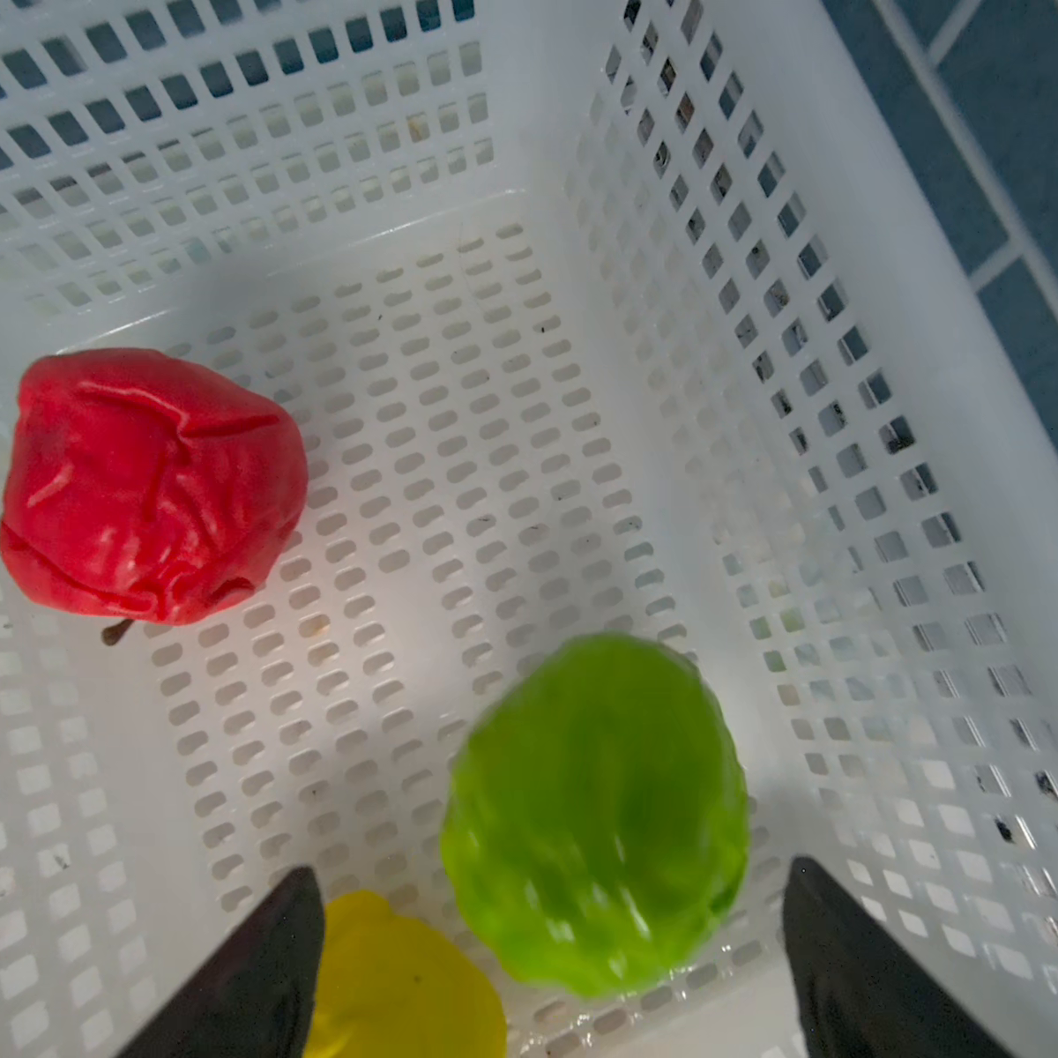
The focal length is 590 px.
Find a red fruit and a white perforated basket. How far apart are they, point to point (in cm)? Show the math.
Red fruit: pixel (151, 486), depth ~ 14.1 cm
White perforated basket: pixel (142, 137), depth ~ 17.2 cm
Difference in the image plane ~ 9.9 cm
Depth difference = 17.2 - 14.1 = 3.1 cm
Total distance = sqrt(difference in the image plane**2 + depth difference**2) = sqrt(9.9**2 + 3.1**2) = 10.4 cm
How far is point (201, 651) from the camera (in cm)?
20.8
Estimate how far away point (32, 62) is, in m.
0.15
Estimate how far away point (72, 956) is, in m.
0.15
